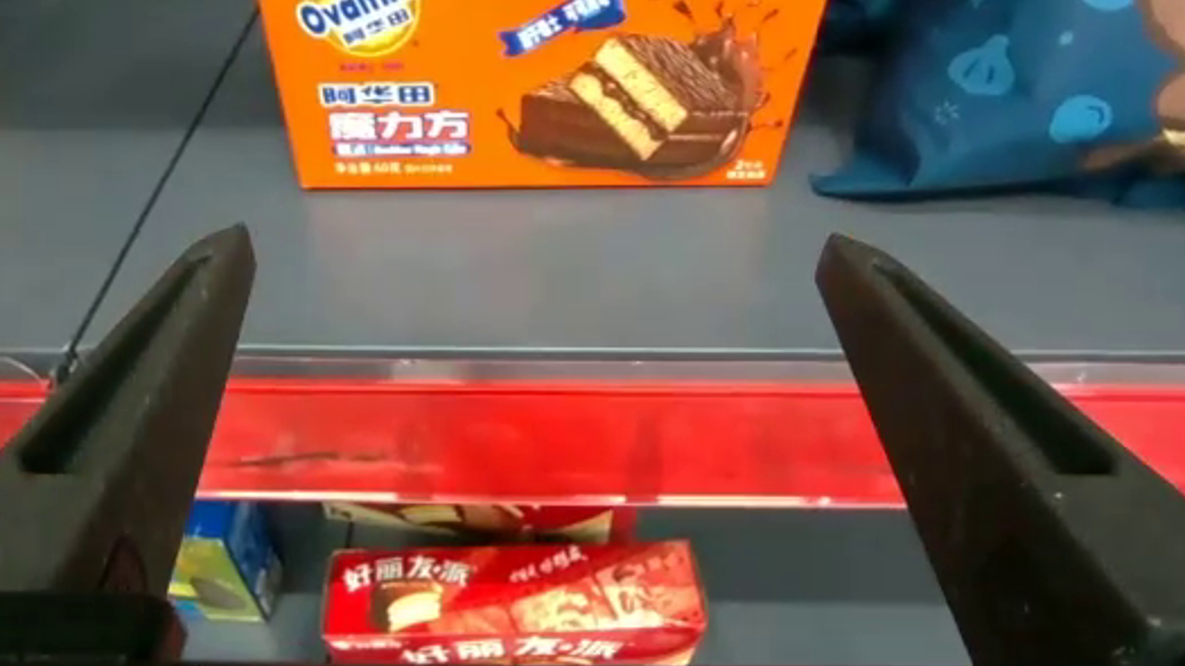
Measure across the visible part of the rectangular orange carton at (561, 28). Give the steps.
Physical size ≈ 17.7 cm
Edge pixels: (265, 28), (815, 28)
Size in pixels = 815 - 265 = 550 px
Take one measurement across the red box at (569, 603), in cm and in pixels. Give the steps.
Physical size ≈ 24.3 cm
Edge pixels: (328, 603), (703, 603)
Size in pixels = 703 - 328 = 375 px
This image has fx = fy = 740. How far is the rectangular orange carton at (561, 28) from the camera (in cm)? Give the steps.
Depth = focal length × physical size / size in pixels = 740 × 17.7 / 550 = 23.8 cm
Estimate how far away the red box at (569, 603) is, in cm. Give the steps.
Depth = focal length × physical size / size in pixels = 740 × 24.3 / 375 = 48.0 cm
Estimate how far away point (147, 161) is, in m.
0.297
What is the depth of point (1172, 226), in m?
0.253
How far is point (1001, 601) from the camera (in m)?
0.079
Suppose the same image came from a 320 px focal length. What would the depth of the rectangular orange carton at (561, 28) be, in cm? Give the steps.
Depth = focal length × physical size / size in pixels = 320 × 17.7 / 550 = 10.3 cm
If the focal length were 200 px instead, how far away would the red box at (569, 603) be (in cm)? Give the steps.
Depth = focal length × physical size / size in pixels = 200 × 24.3 / 375 = 13.0 cm
